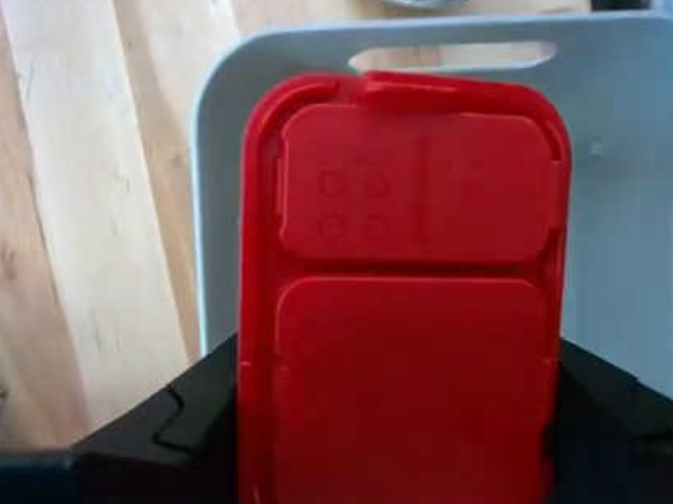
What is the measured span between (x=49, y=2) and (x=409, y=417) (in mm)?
218

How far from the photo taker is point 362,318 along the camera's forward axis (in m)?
0.070

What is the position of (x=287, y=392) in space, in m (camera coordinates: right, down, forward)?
(-0.006, 0.019, 0.070)

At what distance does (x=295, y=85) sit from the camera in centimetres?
7.0

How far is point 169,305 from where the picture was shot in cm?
20.9

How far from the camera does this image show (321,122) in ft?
0.226

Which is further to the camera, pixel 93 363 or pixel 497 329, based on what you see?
pixel 93 363

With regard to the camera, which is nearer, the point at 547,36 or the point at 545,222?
the point at 545,222

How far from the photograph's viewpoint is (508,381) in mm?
73

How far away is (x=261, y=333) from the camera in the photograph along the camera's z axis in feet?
0.230

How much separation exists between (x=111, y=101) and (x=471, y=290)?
0.603 ft

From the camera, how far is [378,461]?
0.235 feet

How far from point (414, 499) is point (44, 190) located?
0.193 metres

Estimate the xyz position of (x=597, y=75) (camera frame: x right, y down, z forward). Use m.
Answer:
(0.072, -0.049, 0.144)

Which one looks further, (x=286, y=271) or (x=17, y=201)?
(x=17, y=201)

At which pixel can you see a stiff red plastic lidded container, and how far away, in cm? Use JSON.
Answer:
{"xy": [402, 298], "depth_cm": 7.1}

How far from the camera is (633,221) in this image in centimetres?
16.5

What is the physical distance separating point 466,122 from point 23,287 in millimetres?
200
